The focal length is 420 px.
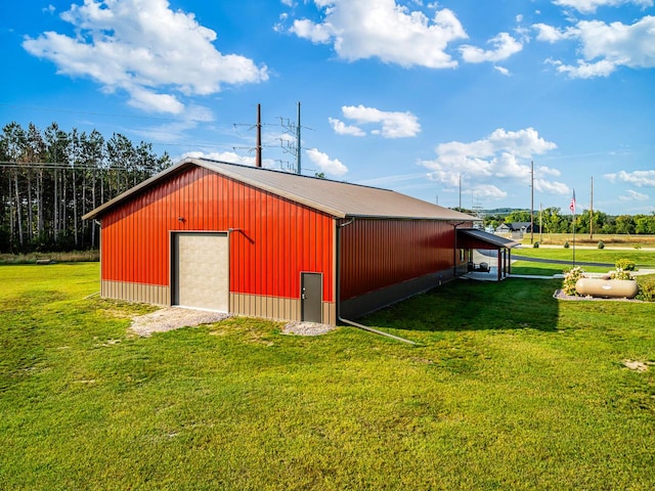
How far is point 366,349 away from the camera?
10742 millimetres

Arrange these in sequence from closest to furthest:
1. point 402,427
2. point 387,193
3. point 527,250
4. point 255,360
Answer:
point 402,427, point 255,360, point 387,193, point 527,250

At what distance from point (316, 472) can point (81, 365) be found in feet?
22.0

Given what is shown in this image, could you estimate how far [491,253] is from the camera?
39.9 metres

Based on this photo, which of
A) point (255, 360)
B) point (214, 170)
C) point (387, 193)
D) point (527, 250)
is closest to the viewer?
point (255, 360)

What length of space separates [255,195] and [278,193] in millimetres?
1256

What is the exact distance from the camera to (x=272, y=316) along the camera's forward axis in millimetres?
13906

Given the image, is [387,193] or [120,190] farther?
[120,190]

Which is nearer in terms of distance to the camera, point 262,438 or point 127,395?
point 262,438

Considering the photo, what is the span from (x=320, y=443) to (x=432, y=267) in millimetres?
16225

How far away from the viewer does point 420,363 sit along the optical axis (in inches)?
381

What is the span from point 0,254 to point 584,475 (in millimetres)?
46400

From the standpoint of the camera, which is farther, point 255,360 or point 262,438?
point 255,360

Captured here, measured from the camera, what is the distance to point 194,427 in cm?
666

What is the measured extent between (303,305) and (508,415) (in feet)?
24.5

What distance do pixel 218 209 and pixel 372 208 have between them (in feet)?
19.3

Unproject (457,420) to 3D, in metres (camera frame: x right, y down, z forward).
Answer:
(2.10, 2.83, 6.84)

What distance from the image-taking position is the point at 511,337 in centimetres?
1196

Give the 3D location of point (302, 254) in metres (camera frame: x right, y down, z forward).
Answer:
(-0.79, 0.27, 13.32)

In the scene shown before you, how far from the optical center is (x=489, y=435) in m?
6.38

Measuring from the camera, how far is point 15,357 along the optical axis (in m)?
10.0

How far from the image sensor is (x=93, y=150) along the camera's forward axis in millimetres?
51969

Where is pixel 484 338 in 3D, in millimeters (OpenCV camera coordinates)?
(4400, 2594, 11883)
